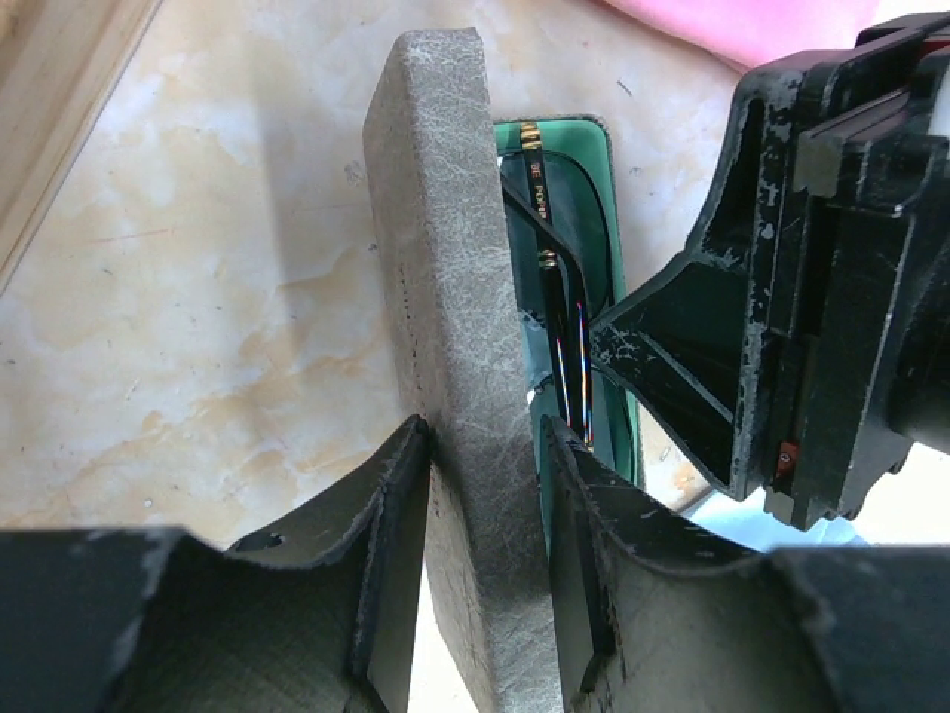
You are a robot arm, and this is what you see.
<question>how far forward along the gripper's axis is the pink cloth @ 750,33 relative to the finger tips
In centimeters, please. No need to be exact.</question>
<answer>14cm.</answer>
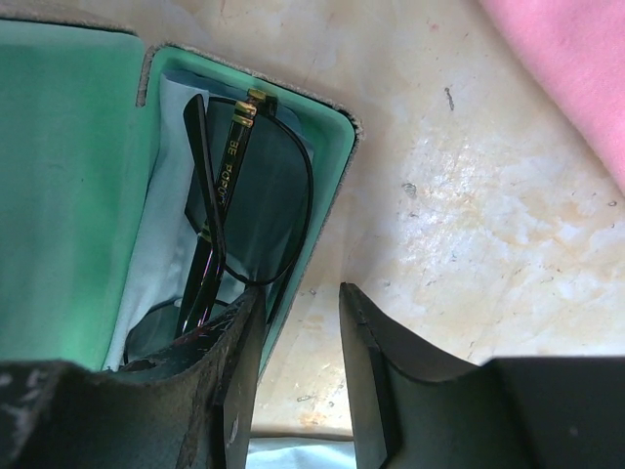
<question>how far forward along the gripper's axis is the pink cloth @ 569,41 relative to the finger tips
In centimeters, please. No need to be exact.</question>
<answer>2cm.</answer>
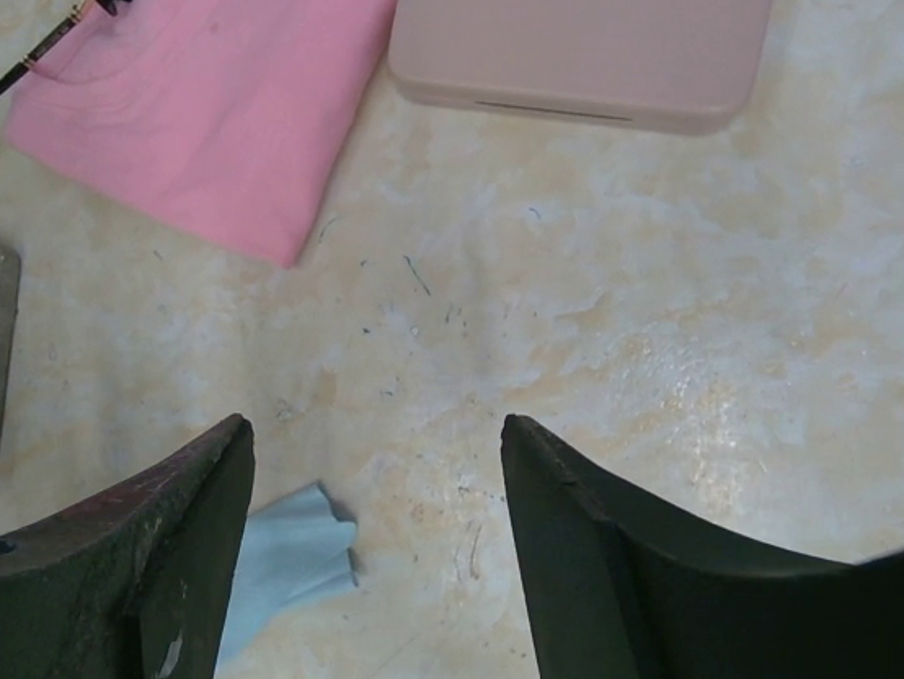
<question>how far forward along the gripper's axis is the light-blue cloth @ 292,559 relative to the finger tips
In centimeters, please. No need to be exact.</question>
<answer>5cm.</answer>
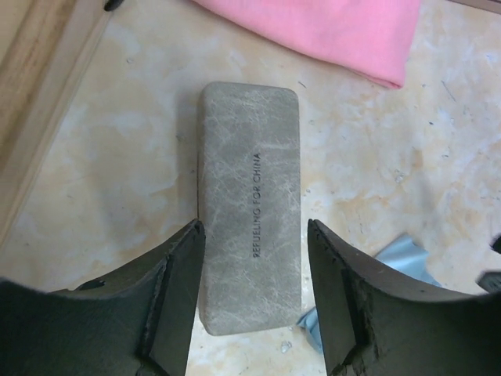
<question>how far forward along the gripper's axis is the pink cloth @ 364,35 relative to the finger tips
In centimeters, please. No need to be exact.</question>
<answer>16cm.</answer>
